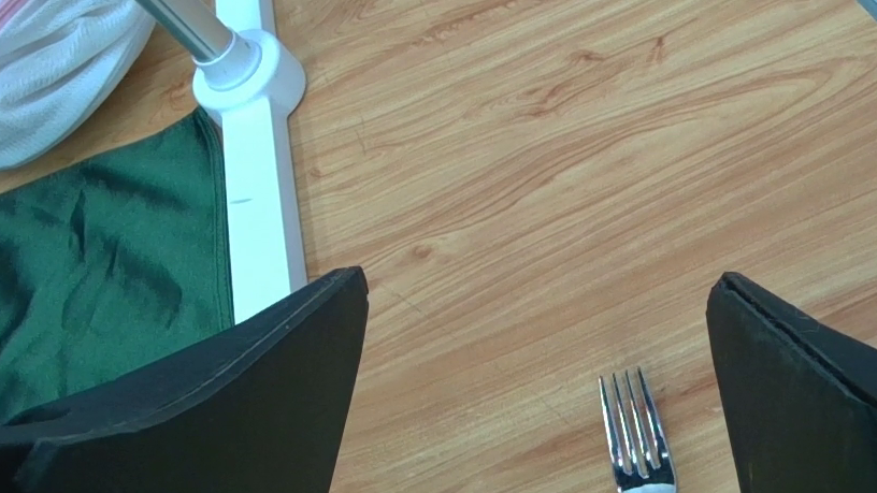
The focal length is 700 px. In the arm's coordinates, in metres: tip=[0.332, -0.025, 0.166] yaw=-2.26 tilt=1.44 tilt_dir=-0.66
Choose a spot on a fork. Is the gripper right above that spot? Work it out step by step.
Fork: pixel (643, 468)
Going straight down, the gripper lands at: (612, 450)
Gap right in the picture ~ 0.011 m
Gap up in the picture ~ -0.007 m
Picture right, in the arm's axes = (cos(yaw), sin(yaw)) = (cos(-2.26), sin(-2.26)) = (-0.636, -0.772)
Picture up, in the arm's axes = (-sin(yaw), cos(yaw)) = (0.772, -0.636)
Move = gap right * picture right + gap up * picture up = 0.011 * (-0.636, -0.772) + (-0.007) * (0.772, -0.636) = (-0.012, -0.004) m
New position = tip + move = (0.332, -0.025) + (-0.012, -0.004) = (0.320, -0.029) m
Distance to move = sqrt((-0.012)**2 + (-0.004)**2) = 0.013 m
Lined up (within 0.02 m)? 0.013 < 0.02, so yes
